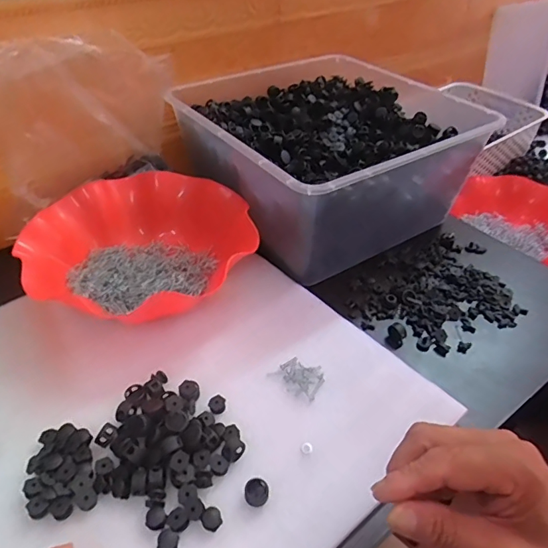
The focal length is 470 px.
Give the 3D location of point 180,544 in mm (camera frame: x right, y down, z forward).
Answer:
(-62, 179, 313)

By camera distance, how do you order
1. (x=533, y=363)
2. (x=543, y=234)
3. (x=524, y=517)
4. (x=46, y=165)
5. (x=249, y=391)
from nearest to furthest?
(x=524, y=517)
(x=249, y=391)
(x=533, y=363)
(x=46, y=165)
(x=543, y=234)

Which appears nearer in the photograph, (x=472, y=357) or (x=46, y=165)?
(x=472, y=357)

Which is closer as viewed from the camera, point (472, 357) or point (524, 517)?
point (524, 517)

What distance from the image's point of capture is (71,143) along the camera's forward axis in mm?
502

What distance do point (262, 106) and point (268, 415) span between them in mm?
421

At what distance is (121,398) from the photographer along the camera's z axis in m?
0.390

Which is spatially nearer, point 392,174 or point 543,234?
point 392,174

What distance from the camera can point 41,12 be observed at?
1.409ft

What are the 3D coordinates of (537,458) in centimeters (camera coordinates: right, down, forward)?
(14.2, 9.9, 25.5)

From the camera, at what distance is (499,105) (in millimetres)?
939

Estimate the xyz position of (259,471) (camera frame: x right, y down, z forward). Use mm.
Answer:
(-11, 147, 352)

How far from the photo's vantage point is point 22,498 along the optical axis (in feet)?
1.074

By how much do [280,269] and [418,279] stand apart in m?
0.155

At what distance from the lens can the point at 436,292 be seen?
1.679ft

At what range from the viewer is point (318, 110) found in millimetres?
641

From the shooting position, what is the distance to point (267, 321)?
474 millimetres

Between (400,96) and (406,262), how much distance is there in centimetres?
23.3

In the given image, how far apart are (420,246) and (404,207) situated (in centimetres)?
6.7

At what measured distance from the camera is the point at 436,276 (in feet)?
1.749

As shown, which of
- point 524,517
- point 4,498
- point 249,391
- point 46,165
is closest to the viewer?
point 524,517

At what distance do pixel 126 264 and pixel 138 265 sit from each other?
1.3 cm

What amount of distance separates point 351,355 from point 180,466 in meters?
0.178
